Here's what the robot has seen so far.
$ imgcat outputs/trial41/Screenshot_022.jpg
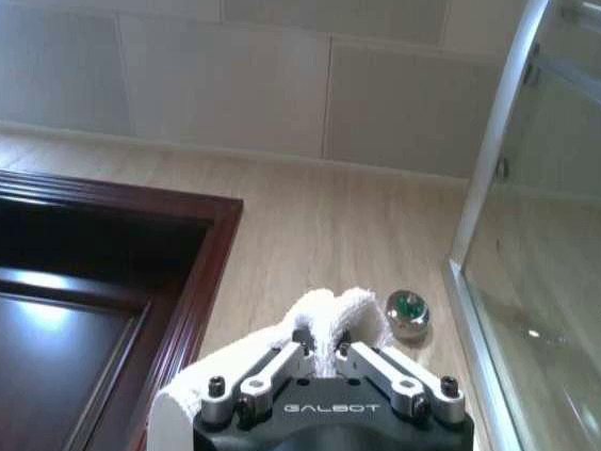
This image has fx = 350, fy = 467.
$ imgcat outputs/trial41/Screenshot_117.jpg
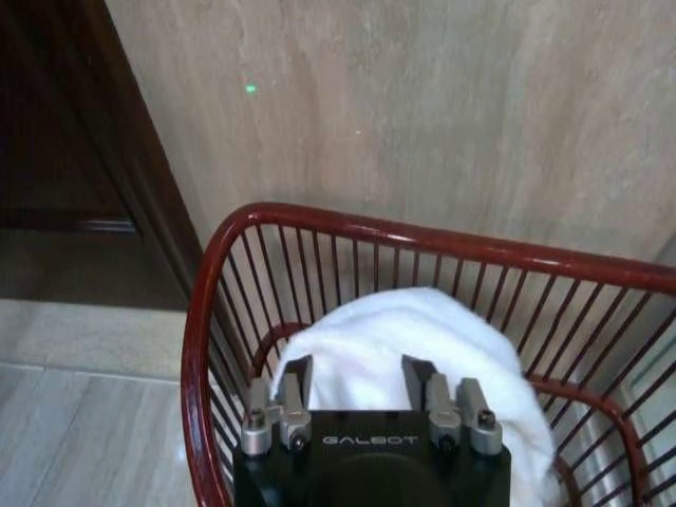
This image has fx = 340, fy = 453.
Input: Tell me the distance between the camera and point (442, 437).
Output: 134mm
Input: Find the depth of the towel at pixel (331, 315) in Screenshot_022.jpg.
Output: 219mm
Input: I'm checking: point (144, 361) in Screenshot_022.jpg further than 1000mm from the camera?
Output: no
